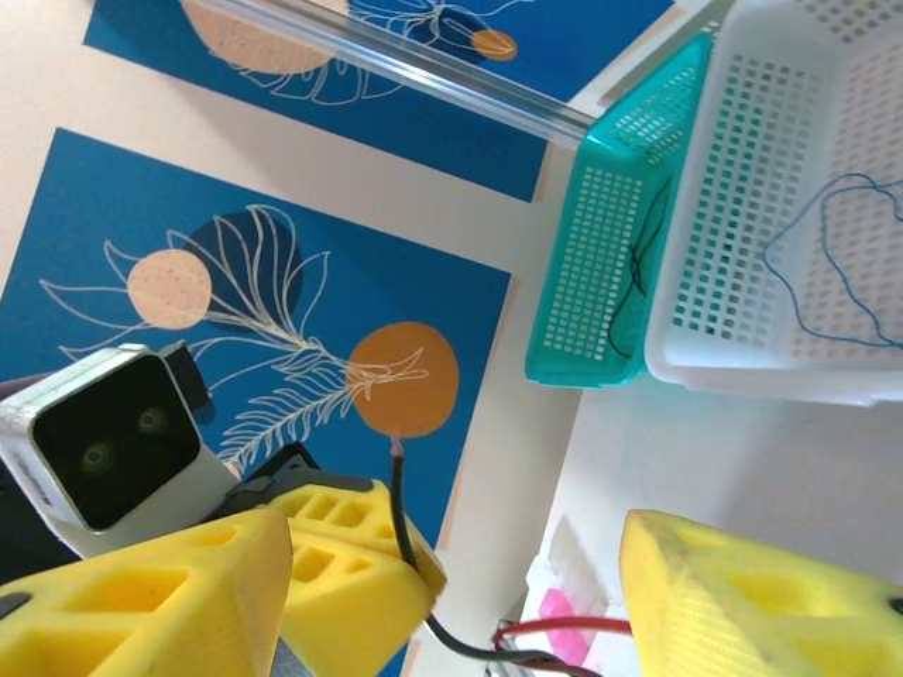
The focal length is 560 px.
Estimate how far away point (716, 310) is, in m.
0.459
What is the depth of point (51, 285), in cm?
68.0
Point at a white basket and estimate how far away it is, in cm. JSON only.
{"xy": [800, 109], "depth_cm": 47.1}
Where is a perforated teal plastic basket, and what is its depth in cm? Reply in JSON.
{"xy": [590, 320], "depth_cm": 72.0}
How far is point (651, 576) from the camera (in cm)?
8.1
